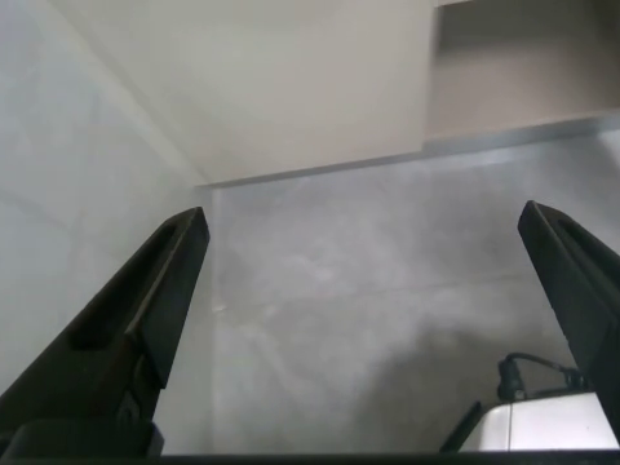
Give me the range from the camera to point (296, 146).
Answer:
The range from the camera to point (296, 146) is 28.2 inches.
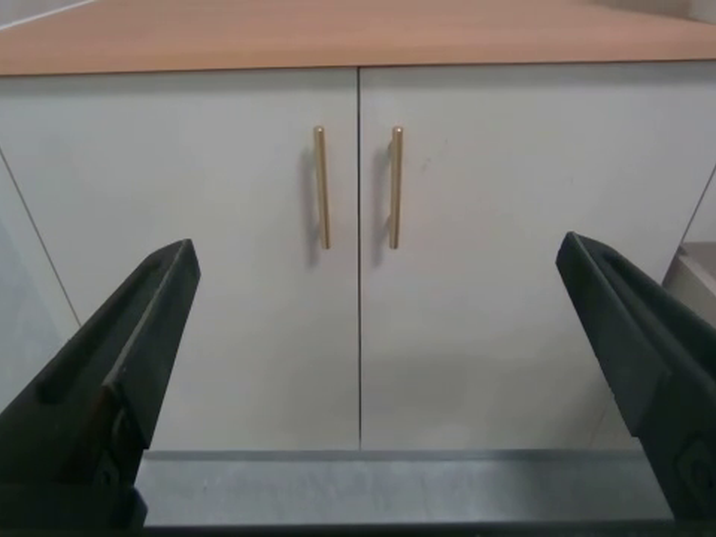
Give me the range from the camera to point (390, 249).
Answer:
The range from the camera to point (390, 249) is 24.0 inches.
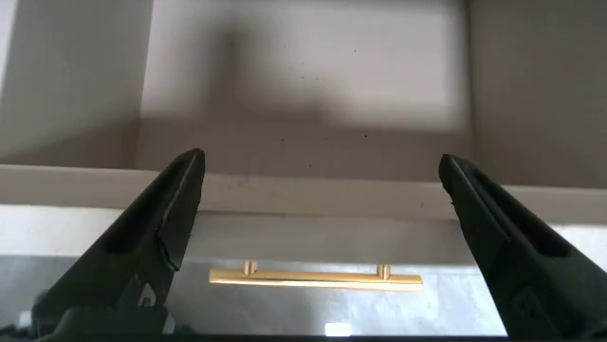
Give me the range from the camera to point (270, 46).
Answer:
The range from the camera to point (270, 46) is 12.4 inches.
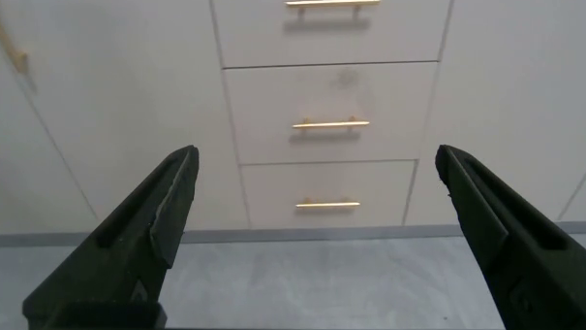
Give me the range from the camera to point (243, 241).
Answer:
The range from the camera to point (243, 241) is 36.3 inches.
